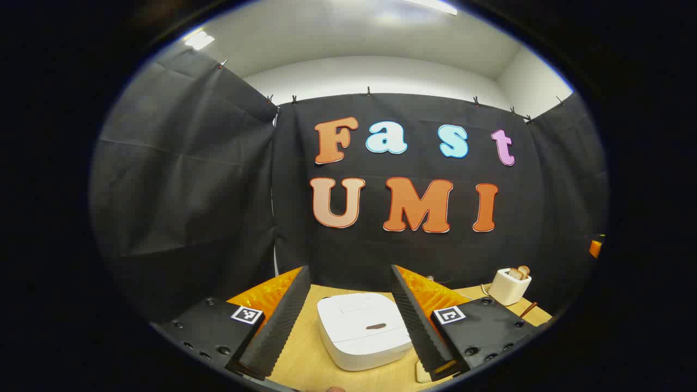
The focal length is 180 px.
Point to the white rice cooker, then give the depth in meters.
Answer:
(364, 329), 0.372 meters

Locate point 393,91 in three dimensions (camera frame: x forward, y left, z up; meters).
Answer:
(1.009, -0.329, 0.867)

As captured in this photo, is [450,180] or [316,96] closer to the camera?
[450,180]

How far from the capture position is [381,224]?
892 millimetres

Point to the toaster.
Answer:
(509,285)

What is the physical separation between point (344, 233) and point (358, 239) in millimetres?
86

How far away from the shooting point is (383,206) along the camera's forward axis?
2.938 ft

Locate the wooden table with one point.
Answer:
[305, 359]

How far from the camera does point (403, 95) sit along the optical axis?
0.93 metres

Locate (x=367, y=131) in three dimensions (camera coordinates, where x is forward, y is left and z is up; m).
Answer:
(0.951, -0.111, 0.440)

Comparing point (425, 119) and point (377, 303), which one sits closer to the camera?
point (377, 303)

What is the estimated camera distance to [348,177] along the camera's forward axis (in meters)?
0.95

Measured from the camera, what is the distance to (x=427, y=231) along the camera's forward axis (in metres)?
0.83

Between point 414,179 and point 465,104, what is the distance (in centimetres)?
75.3

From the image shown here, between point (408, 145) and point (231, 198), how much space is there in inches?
38.93

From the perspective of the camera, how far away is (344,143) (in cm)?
97.3

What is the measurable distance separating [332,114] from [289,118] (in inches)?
12.24

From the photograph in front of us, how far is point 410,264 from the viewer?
0.84m

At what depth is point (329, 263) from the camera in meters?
0.96

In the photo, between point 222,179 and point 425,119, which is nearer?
point 222,179
